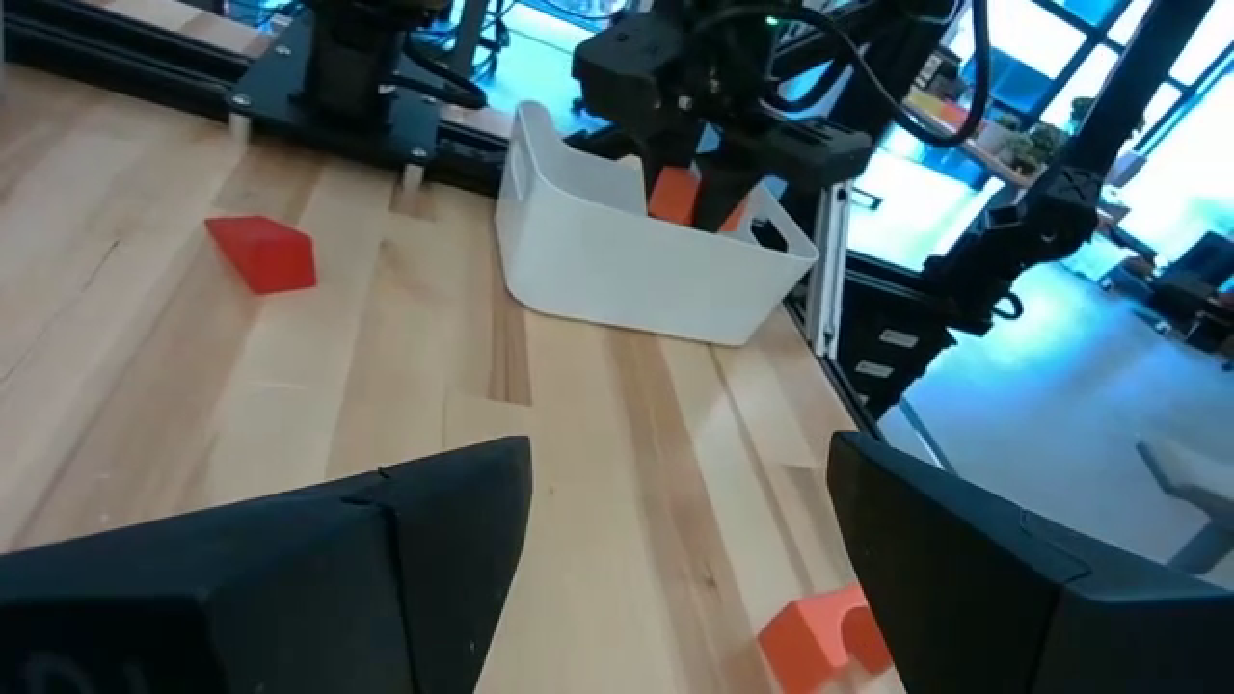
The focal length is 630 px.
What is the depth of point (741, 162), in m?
0.328
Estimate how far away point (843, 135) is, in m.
0.316
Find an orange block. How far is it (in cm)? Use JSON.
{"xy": [267, 249], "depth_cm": 30.4}
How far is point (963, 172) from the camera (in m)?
3.817
